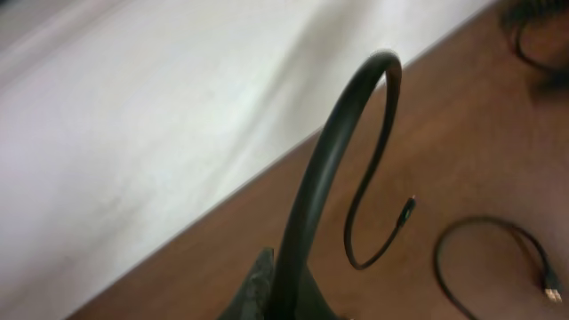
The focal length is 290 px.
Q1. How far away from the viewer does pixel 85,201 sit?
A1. 37.2 centimeters

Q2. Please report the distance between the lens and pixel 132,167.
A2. 37.5 centimeters

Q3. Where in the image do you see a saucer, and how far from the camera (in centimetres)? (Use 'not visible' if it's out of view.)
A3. not visible

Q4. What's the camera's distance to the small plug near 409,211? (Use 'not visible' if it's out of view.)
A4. 44.7 centimeters

